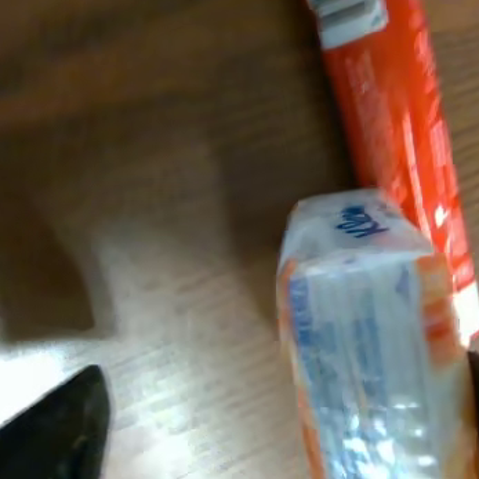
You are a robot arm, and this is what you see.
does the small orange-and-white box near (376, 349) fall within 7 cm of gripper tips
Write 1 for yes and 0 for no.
1
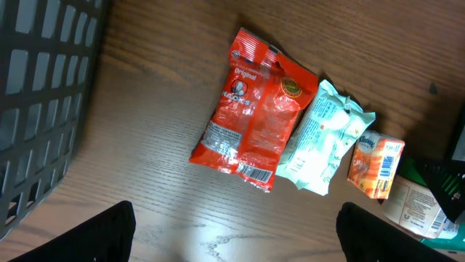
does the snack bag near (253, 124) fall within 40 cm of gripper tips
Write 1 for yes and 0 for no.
1
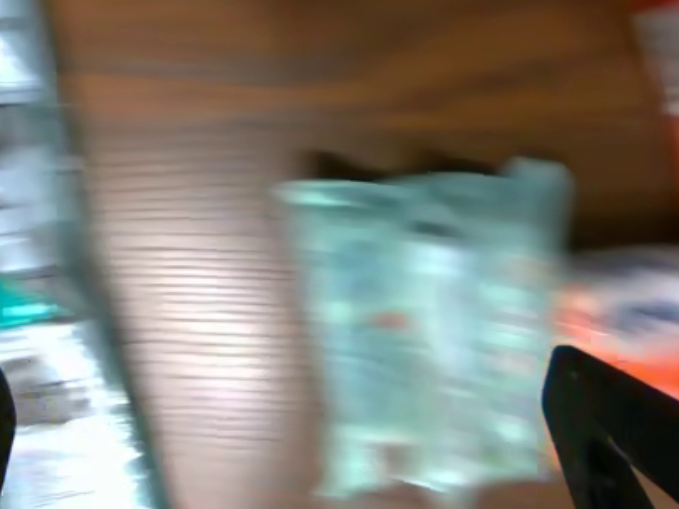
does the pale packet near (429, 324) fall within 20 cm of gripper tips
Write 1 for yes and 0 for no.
1
